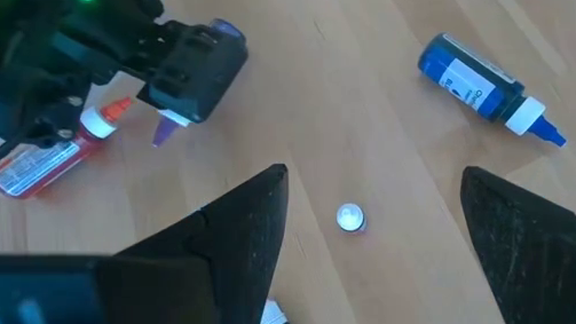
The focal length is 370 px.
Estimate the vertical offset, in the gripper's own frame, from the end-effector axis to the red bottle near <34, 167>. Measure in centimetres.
The gripper's vertical error to the red bottle near <34, 167>, expressed in its own frame, is 8.3 cm down.
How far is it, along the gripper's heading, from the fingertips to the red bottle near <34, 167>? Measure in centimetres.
Counting only the direction the gripper points, the red bottle near <34, 167> is ahead of the jaw tips by 17.8 cm.
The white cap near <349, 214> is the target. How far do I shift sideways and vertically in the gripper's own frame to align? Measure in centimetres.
The in-plane displacement from the gripper axis to the white cap near <349, 214> amounts to 0.4 cm to the left and 8.7 cm down.
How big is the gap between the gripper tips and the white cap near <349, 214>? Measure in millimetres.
Measured at the fingertips, my distance to the white cap near <349, 214> is 147 mm.
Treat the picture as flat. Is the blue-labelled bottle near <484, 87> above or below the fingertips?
The blue-labelled bottle near <484, 87> appears above the fingertips in the picture.
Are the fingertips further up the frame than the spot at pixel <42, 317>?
Yes.
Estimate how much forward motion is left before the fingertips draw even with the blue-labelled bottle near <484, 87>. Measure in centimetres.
Along where the gripper points, the separation between its tips and the blue-labelled bottle near <484, 87> is 16.7 cm.
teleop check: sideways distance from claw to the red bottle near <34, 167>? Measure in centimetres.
The side offset from the fingertips to the red bottle near <34, 167> works out to 26.3 cm to the left.
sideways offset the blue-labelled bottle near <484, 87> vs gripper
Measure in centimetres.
The side offset from the fingertips to the blue-labelled bottle near <484, 87> works out to 9.4 cm to the right.
